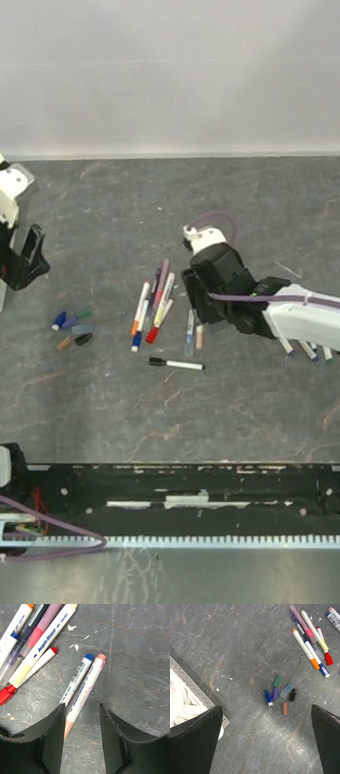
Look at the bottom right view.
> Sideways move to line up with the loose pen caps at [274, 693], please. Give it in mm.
21 millimetres right.
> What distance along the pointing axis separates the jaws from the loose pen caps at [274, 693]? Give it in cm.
16.3 centimetres.
